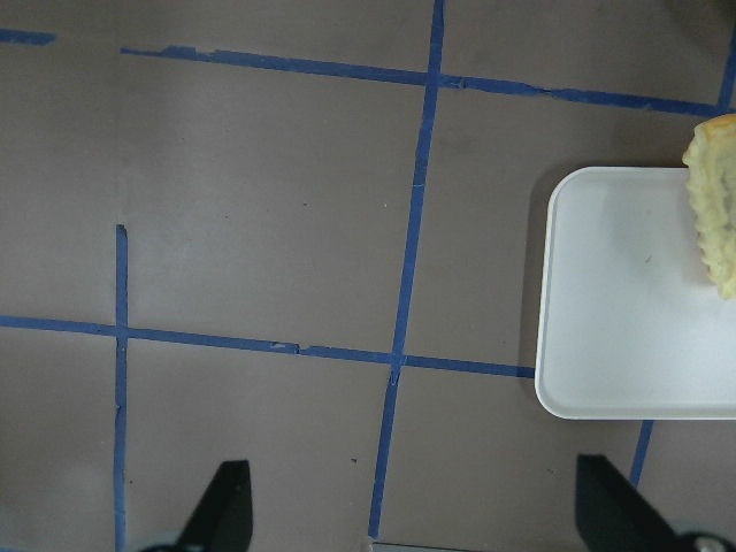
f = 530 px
What is the depth value of pixel x=588, y=436?
Answer:
49.4cm
What's the camera's distance to pixel x=529, y=202?
Answer:
44.9cm
depth check: pixel x=662, y=513 vs pixel x=499, y=137, which is farther
Answer:
pixel x=662, y=513
Could you estimate how far pixel x=317, y=468 is from the camera?
Answer:
50.2cm
I need to know if pixel x=205, y=319 is closer than 90cm to the camera. Yes or no?
Answer:
yes
